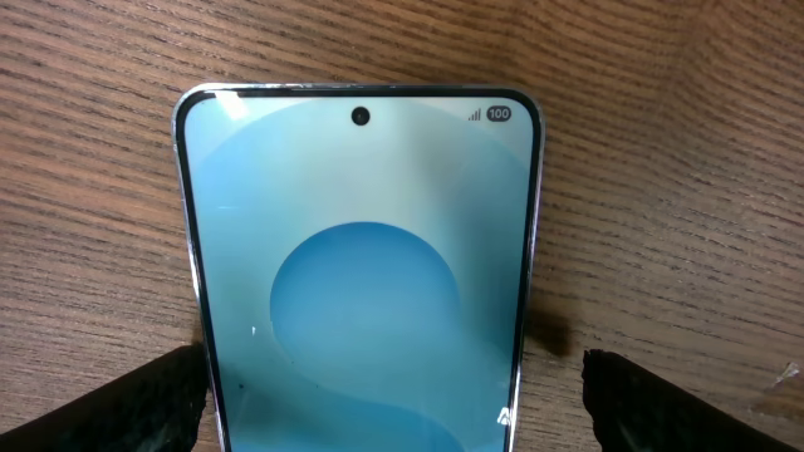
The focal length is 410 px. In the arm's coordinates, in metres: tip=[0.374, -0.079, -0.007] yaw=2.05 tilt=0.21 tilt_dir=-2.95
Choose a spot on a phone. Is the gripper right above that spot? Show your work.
Phone: at (364, 276)
Where the gripper would land: (398, 371)
Error right in the picture ≈ -0.008 m
Error up in the picture ≈ 0.024 m
Picture right, in the arm's axes = (cos(yaw), sin(yaw)) = (cos(2.05), sin(2.05)) = (-0.461, 0.887)
Picture up, in the arm's axes = (-sin(yaw), cos(yaw)) = (-0.887, -0.461)
Move = error right × picture right + error up × picture up = -0.008 × (-0.461, 0.887) + 0.024 × (-0.887, -0.461) = (-0.018, -0.018) m
Target = tip + move = (0.374, -0.079) + (-0.018, -0.018) = (0.356, -0.097) m
Distance to move = √((-0.018)² + (-0.018)²) = 0.025 m
Lined up (within 0.02 m)? 0.025 ≥ 0.02, so no
